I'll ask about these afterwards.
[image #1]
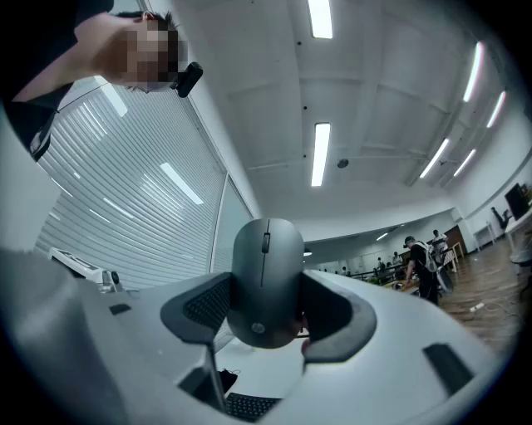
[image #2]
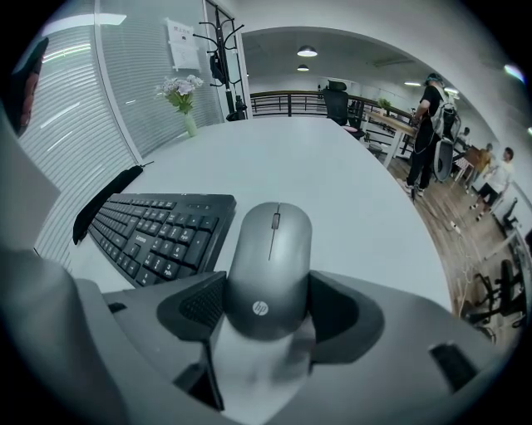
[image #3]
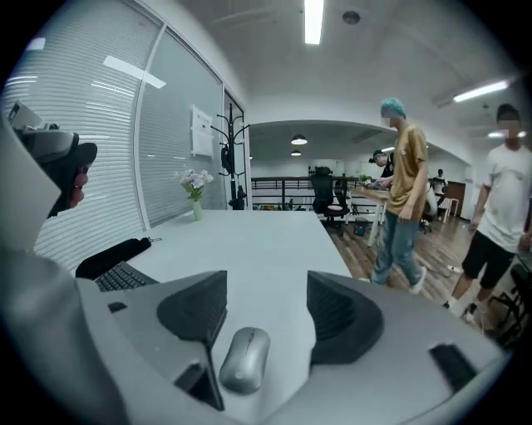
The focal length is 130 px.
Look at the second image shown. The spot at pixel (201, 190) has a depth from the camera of 0.21 meters.
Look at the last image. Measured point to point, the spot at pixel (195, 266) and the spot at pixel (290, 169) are 6.74 meters apart.
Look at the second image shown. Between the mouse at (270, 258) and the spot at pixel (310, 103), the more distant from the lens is the spot at pixel (310, 103).
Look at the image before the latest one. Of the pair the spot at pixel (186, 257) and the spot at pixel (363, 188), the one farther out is the spot at pixel (363, 188).
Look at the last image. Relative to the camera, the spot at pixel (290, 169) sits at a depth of 6.47 meters.
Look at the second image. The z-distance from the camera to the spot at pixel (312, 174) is 0.21 meters.
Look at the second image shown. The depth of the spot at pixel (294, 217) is 0.10 meters.
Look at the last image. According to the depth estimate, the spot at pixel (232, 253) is 0.42 meters from the camera.
